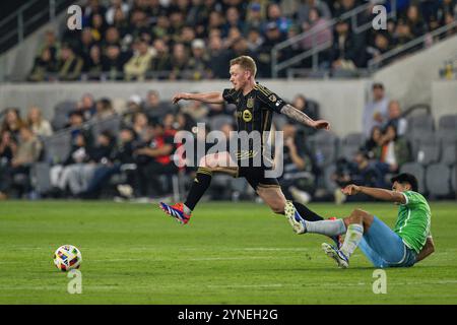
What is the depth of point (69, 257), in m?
13.398
